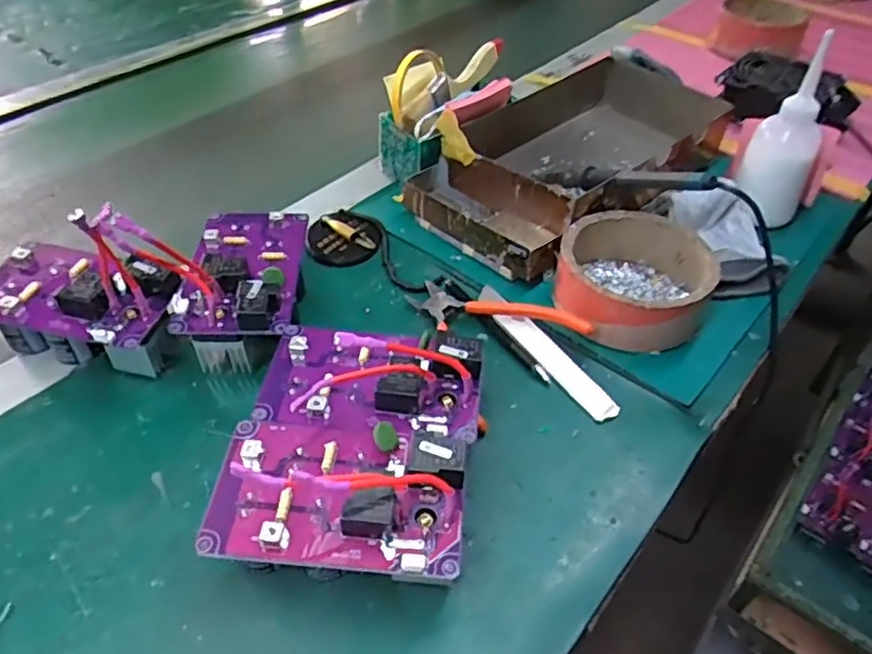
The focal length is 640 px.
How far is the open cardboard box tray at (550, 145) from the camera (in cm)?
64.4
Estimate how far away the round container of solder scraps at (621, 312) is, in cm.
53.0
